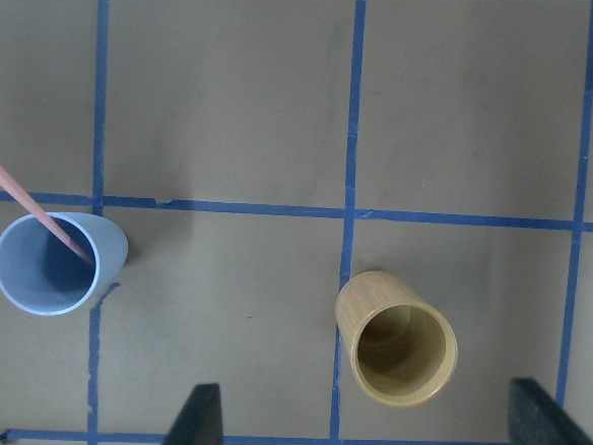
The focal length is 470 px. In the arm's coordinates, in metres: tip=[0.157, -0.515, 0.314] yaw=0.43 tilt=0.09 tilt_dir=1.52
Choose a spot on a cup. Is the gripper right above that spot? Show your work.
Cup: pixel (56, 263)
Spot straight below the gripper: (327, 274)
Offset right in the image ~ -0.253 m
Offset up in the image ~ 0.020 m
Image right, in the arm's axes = (cos(yaw), sin(yaw)) = (cos(0.43), sin(0.43)) = (0.909, 0.417)
Image up, in the arm's axes = (-sin(yaw), cos(yaw)) = (-0.417, 0.909)
Move = offset right * image right + offset up * image up = -0.253 * (0.909, 0.417) + 0.020 * (-0.417, 0.909) = (-0.238, -0.087) m
New position = tip + move = (0.157, -0.515) + (-0.238, -0.087) = (-0.081, -0.602) m
Distance to move = sqrt((-0.238)**2 + (-0.087)**2) = 0.253 m
Lined up (within 0.02 m)? 0.253 >= 0.02, so no
